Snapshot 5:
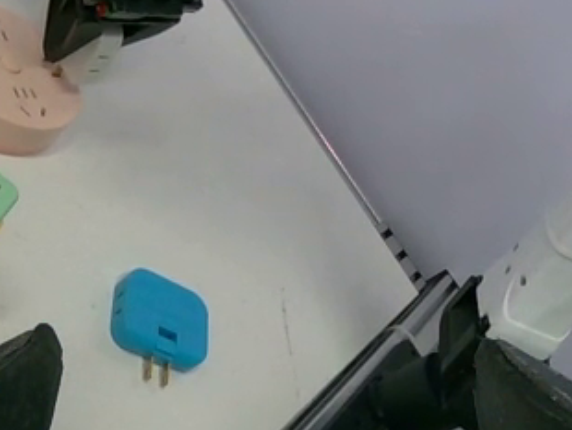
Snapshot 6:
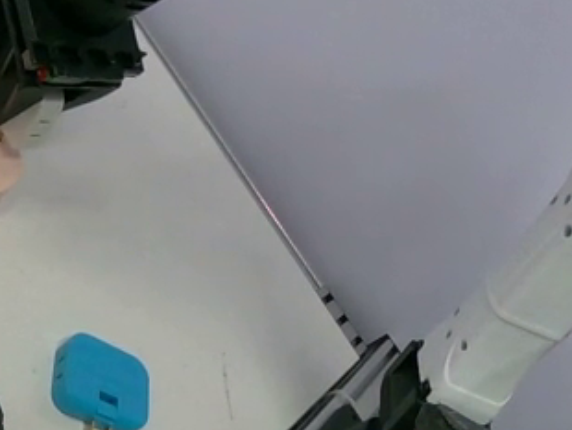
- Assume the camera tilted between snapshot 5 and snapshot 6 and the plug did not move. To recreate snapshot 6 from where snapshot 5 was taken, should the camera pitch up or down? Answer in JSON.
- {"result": "up"}
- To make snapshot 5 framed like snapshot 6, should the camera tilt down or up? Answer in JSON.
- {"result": "up"}
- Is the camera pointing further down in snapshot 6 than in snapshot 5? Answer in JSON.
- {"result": "no"}
